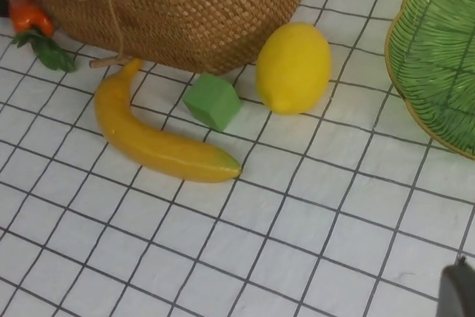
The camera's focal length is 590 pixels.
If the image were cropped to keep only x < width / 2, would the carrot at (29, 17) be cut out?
no
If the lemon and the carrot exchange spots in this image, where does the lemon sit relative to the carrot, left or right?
left
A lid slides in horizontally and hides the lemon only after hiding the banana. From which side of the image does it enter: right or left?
left
